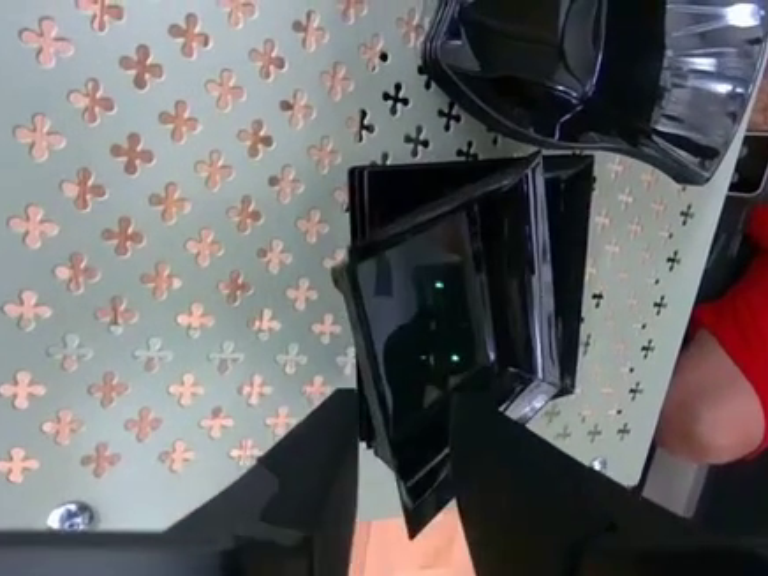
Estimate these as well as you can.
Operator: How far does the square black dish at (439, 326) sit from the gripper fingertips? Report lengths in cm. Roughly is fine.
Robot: 3
